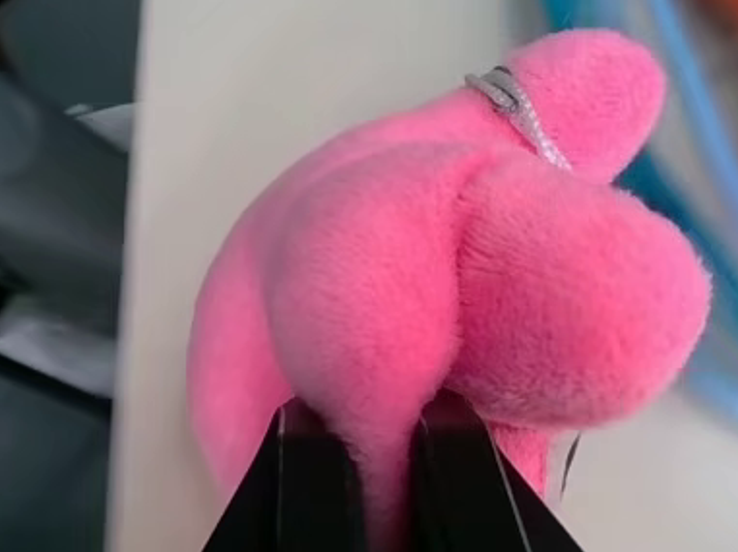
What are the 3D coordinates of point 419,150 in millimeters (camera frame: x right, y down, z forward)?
(6, -14, 91)

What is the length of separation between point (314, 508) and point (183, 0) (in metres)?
0.176

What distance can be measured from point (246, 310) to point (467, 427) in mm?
32

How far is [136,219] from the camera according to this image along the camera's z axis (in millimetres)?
173

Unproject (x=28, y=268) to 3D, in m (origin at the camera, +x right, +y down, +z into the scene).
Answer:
(-0.176, -0.004, 0.384)

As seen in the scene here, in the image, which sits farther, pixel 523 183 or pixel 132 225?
pixel 132 225

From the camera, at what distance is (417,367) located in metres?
0.078

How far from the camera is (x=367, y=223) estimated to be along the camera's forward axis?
0.080 meters

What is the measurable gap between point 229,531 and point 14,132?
346mm

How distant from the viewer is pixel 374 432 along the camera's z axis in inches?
2.95

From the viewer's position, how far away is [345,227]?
80 mm

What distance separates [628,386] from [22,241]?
348 millimetres

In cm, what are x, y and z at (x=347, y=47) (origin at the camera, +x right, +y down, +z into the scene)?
(-0.6, -5.7, 19.6)

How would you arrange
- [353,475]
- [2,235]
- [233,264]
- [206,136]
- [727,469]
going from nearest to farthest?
[353,475] < [233,264] < [727,469] < [206,136] < [2,235]

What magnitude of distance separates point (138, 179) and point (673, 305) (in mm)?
133

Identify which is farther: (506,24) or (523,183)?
(506,24)

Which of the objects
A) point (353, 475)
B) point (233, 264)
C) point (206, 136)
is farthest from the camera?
point (206, 136)

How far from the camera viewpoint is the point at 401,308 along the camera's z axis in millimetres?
77

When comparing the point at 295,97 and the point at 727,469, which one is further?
the point at 295,97

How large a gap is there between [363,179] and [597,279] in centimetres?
2.7

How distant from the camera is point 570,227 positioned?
0.265 ft

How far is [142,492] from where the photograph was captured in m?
0.139

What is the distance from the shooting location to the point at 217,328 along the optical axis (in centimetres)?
9.8
